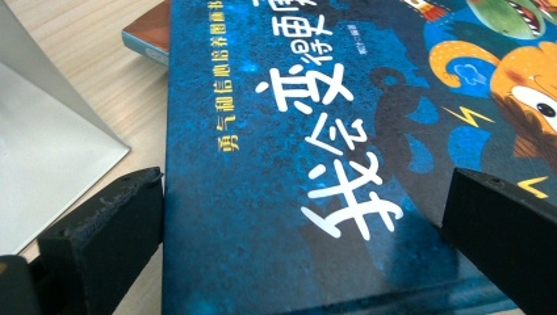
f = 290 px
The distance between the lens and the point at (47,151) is 0.14 meters.
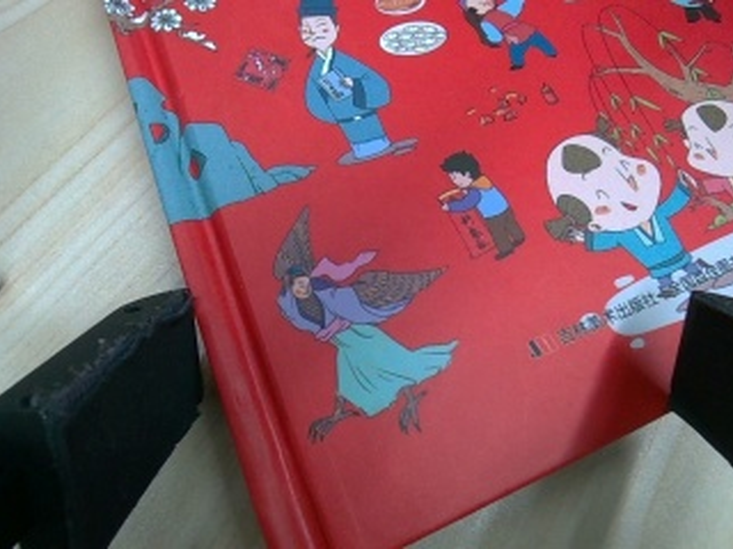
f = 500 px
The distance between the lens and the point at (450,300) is 0.09 meters.
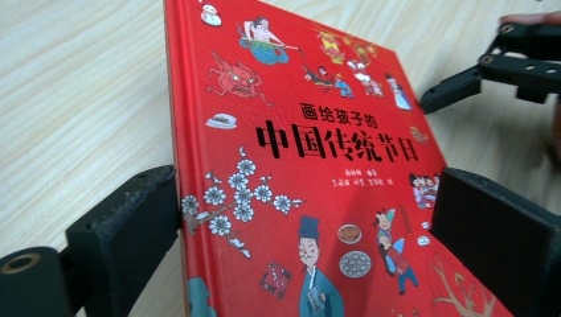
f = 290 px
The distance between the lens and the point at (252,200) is 0.10 meters.
